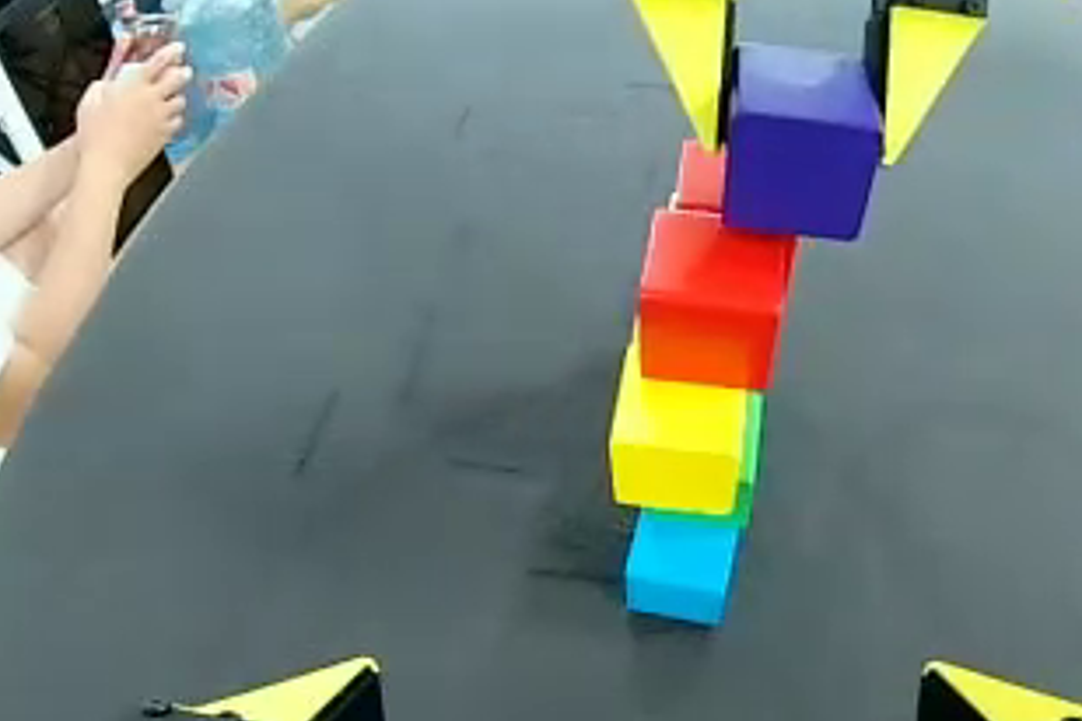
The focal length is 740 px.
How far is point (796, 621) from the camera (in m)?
0.232
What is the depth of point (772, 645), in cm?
22.7
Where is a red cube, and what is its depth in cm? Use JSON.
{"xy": [702, 169], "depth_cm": 18.4}
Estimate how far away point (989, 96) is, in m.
0.424
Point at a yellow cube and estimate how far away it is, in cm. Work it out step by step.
Position in the image: (677, 432)
Edge pixels: (613, 419), (744, 444)
Size in the image = sqrt((744 - 613)^2 + (444 - 419)^2) = 133 px
Actual size: about 3.1 cm
Distance = focal length * actual size / size in the image = 740 * 3.1 / 133 = 17.2 cm
